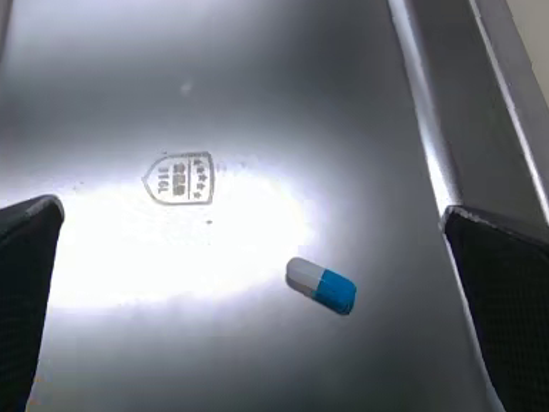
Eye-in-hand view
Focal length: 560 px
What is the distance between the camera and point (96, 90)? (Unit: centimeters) 20 centimeters
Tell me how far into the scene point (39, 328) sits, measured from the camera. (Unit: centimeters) 9 centimeters
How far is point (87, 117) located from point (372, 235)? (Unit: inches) 4 inches
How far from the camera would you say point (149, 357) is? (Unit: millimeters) 162 millimeters
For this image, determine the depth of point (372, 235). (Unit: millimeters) 181 millimeters
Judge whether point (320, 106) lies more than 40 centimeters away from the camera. No
